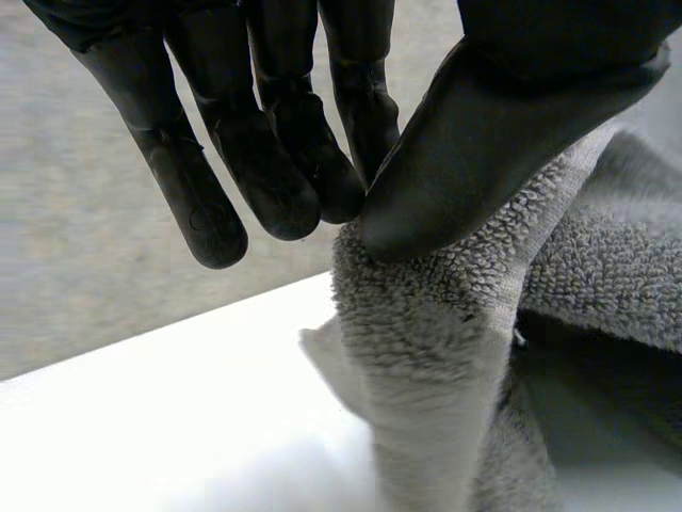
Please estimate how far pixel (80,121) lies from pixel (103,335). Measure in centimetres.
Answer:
27.6 cm.
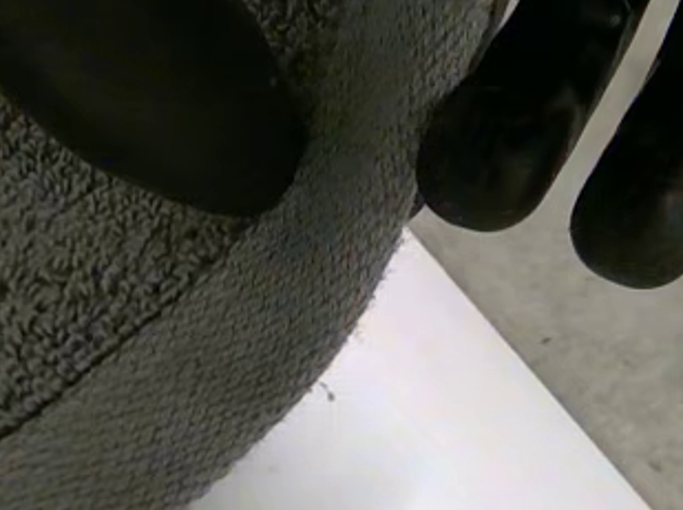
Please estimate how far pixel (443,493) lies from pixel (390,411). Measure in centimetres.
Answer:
4.2 cm.
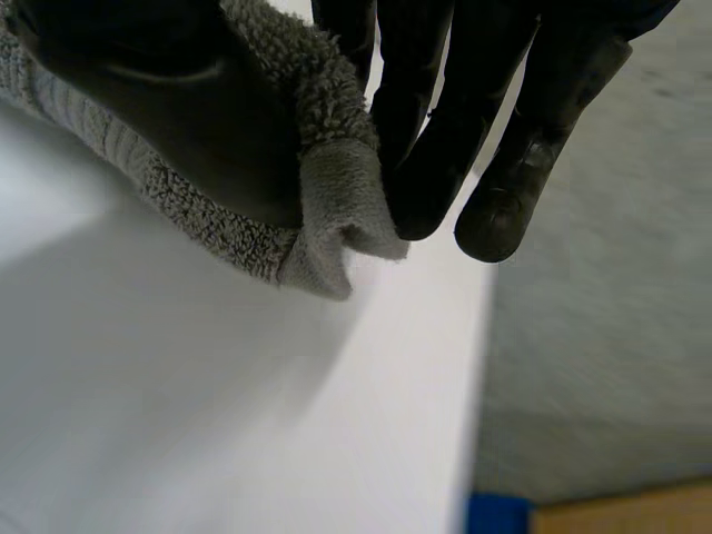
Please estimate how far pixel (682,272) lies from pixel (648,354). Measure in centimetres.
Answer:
13.4 cm.
